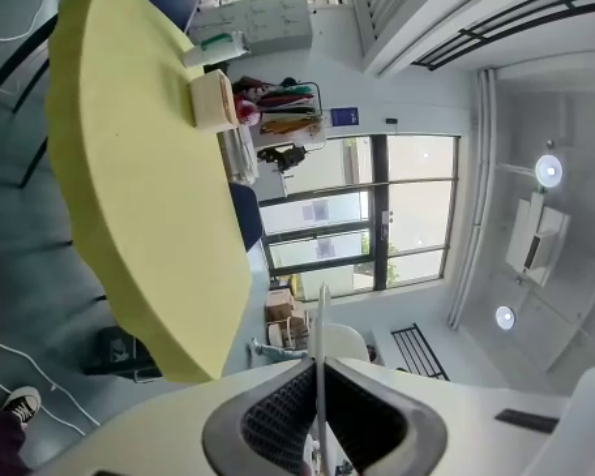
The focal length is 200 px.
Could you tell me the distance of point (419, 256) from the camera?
4.265m

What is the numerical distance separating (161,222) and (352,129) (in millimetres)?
3410

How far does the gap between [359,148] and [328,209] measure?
1308 millimetres

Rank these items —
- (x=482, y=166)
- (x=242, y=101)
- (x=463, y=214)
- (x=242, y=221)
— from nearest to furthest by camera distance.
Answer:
(x=242, y=221), (x=242, y=101), (x=482, y=166), (x=463, y=214)

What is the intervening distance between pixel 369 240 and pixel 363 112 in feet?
8.234

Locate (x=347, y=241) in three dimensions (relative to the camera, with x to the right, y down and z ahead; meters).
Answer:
(1.073, 0.073, 4.138)

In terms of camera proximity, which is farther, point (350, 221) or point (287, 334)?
point (350, 221)

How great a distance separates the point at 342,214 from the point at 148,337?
3835mm

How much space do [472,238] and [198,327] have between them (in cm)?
509.2

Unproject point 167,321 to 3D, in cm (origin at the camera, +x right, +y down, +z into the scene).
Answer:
(-30.0, 18.1, 38.5)

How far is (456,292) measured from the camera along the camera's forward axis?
408.2 centimetres

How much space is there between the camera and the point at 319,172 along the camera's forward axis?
3.624 metres

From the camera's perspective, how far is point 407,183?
11.971ft

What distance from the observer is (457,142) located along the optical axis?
3.267 m

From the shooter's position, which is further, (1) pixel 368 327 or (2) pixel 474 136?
(1) pixel 368 327

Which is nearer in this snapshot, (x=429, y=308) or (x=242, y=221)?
(x=242, y=221)

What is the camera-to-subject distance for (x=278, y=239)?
407.7 centimetres

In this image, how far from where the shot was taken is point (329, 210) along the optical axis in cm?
389.7

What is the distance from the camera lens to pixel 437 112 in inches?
112.71

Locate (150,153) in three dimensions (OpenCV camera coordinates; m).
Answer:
(-0.359, -0.215, 0.418)

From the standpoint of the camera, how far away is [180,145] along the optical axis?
21.82 inches

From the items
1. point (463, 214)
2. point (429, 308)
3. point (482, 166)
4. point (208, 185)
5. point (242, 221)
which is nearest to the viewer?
point (208, 185)

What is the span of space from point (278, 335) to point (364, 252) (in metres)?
2.544
